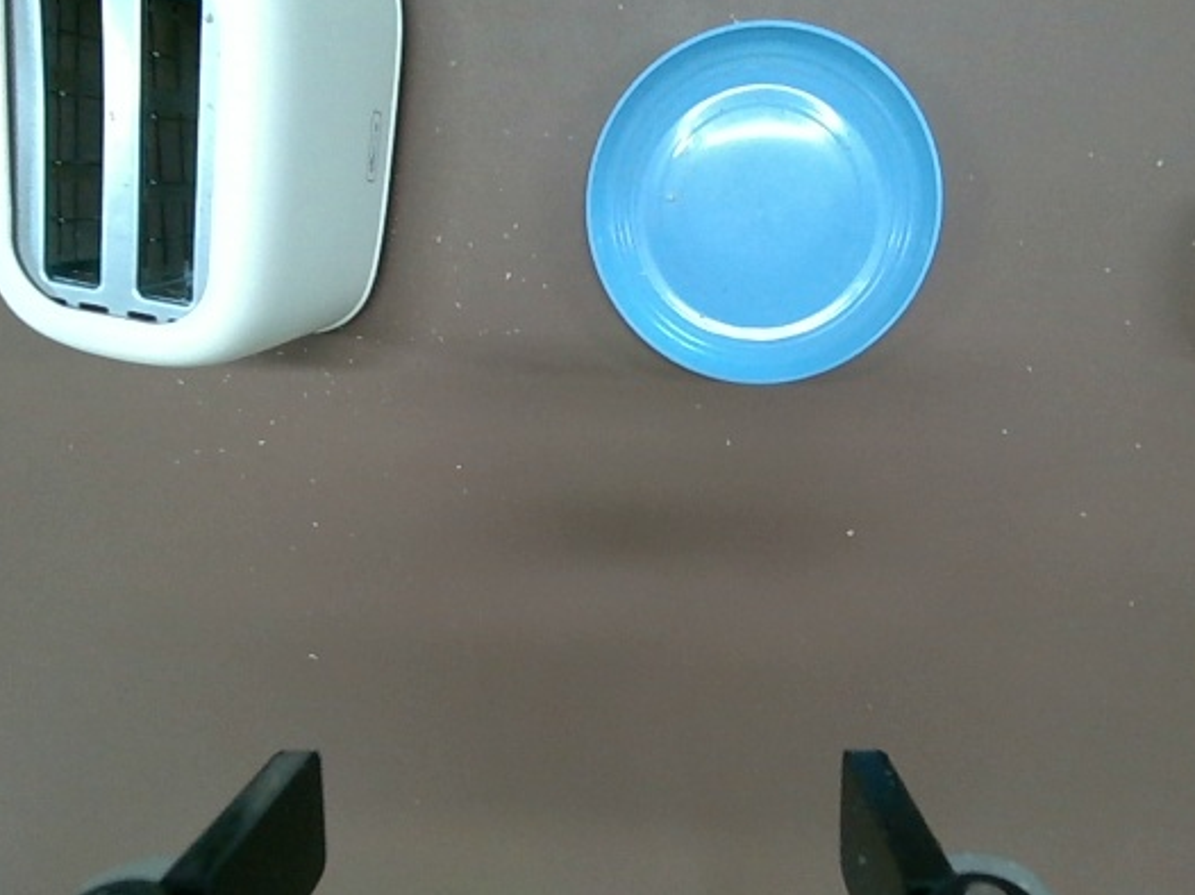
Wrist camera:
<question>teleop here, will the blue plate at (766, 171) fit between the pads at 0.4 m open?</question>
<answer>Yes.</answer>
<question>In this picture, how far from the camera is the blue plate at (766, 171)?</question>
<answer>0.505 m.</answer>
